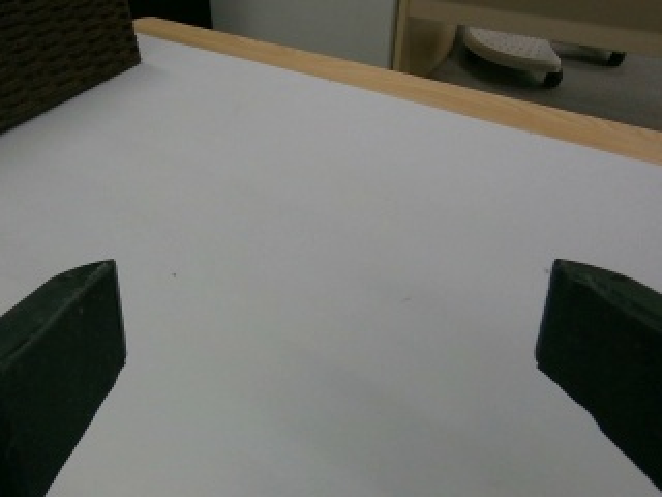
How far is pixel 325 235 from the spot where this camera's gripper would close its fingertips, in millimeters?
192

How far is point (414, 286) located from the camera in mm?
273

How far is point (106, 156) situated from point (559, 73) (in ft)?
5.53

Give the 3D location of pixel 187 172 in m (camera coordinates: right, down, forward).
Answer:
(-0.116, -0.061, 0.352)

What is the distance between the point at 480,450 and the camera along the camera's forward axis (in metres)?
0.21

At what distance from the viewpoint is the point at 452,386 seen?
228mm

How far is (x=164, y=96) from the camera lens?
0.44m

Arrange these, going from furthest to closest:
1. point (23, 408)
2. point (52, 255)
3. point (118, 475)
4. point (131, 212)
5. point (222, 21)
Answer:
1. point (222, 21)
2. point (131, 212)
3. point (52, 255)
4. point (118, 475)
5. point (23, 408)

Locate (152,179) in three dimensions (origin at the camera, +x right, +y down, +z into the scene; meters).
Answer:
(-0.143, -0.055, 0.346)

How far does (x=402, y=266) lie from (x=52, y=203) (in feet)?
0.86

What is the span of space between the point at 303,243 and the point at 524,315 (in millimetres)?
137

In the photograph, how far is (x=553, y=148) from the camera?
1.234 feet

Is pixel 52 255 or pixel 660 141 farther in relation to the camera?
pixel 660 141

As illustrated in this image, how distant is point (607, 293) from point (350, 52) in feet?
5.18

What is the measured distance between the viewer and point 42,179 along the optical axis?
1.133 feet

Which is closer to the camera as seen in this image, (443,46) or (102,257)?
(102,257)

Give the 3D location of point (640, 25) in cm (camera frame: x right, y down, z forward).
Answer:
(72.5, -52.5, 112.8)

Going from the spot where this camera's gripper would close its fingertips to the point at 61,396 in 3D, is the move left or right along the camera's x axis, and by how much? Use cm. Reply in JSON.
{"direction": "left", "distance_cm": 4.1}

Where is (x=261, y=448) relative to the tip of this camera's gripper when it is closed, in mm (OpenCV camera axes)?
(-30, 85, 91)

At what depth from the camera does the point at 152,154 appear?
14.61 inches

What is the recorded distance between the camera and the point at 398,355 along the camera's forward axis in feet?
0.79

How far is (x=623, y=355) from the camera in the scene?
79 millimetres

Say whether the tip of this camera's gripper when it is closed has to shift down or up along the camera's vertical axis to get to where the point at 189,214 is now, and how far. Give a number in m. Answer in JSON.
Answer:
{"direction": "up", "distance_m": 0.031}

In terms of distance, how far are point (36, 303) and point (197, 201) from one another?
267 millimetres

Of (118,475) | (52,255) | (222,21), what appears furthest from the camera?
(222,21)

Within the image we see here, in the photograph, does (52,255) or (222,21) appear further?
(222,21)

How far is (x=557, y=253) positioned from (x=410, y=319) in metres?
0.11
